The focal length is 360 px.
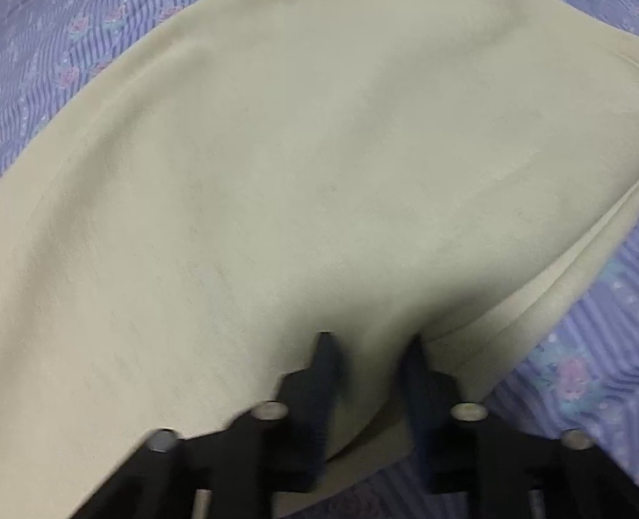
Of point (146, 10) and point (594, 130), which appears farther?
point (146, 10)

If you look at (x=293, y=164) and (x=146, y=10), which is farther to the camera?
(x=146, y=10)

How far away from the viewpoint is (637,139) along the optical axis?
12.0 centimetres

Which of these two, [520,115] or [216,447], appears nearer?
[216,447]

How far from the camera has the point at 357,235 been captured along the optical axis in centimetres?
12.6

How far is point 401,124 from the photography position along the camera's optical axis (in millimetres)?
140

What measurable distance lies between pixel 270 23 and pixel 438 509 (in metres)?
0.240

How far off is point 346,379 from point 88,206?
0.470 feet

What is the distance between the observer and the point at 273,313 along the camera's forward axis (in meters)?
0.124

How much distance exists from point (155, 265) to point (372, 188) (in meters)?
0.091

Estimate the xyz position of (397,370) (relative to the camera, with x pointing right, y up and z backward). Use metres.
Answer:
(0.024, -0.035, -0.109)

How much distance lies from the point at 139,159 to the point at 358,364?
134mm

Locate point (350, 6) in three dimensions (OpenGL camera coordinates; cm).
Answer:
(1.3, 14.6, -17.1)

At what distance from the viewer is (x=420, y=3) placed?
165 millimetres

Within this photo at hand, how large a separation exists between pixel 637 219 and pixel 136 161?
9.46 inches

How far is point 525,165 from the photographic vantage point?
125mm

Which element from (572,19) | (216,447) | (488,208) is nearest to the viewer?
(216,447)

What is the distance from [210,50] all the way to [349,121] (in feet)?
0.321

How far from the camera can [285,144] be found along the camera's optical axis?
14.3 cm

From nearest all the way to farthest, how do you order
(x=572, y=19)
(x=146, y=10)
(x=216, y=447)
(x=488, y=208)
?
(x=216, y=447)
(x=488, y=208)
(x=572, y=19)
(x=146, y=10)

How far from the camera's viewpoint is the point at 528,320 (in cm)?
11.3

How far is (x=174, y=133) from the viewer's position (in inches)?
6.05

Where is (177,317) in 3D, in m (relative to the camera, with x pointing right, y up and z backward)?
(-0.054, -0.022, -0.128)
